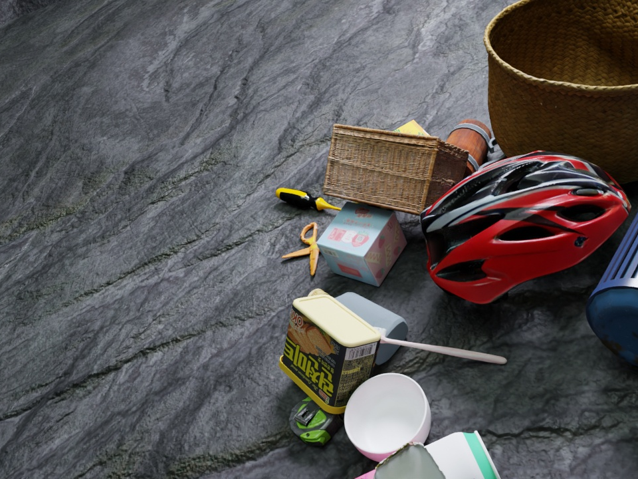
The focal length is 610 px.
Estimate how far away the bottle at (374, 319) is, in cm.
87.5
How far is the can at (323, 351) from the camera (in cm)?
80.1
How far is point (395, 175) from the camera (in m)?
0.880
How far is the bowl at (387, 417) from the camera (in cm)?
74.3
